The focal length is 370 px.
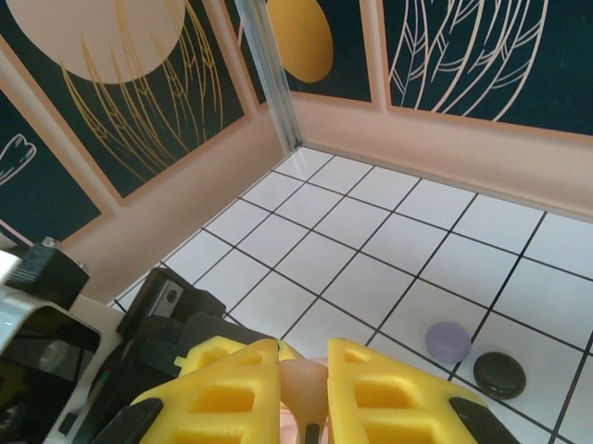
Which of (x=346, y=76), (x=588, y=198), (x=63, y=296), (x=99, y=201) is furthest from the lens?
(x=346, y=76)

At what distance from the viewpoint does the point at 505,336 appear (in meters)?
0.424

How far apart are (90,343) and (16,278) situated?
0.106ft

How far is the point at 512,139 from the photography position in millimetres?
539

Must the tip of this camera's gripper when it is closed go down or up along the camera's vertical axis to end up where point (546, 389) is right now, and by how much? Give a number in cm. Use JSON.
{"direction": "down", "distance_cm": 13.6}

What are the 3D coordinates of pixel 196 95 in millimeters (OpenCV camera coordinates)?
(-190, -249, 697)

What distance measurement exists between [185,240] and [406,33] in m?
0.520

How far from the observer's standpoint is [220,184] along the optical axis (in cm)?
79.6

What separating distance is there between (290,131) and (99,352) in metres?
0.776

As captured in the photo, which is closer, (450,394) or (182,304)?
(450,394)

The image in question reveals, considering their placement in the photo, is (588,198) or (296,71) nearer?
(588,198)

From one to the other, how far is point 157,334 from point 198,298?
0.125 ft

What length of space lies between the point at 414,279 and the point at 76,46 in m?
0.600

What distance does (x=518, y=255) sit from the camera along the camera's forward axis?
0.496m

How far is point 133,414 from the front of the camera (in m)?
0.060

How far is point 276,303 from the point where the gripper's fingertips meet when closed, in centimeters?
45.9

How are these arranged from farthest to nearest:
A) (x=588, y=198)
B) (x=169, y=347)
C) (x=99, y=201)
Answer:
(x=99, y=201)
(x=588, y=198)
(x=169, y=347)

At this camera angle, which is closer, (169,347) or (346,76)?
(169,347)

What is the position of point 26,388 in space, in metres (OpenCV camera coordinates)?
(-0.079, 0.048, 0.106)

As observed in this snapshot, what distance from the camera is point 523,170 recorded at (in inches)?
21.95

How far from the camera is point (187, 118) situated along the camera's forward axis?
27.58 inches

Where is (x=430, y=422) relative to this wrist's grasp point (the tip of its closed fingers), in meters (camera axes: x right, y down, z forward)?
(0.019, -0.003, -0.035)

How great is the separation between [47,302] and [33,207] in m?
0.575

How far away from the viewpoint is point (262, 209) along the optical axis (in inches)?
28.15

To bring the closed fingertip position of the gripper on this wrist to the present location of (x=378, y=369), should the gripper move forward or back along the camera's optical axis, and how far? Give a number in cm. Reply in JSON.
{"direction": "back", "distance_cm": 2.0}

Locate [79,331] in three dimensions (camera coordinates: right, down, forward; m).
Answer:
(-0.070, 0.034, 0.117)

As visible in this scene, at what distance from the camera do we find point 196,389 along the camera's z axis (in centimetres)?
7.0
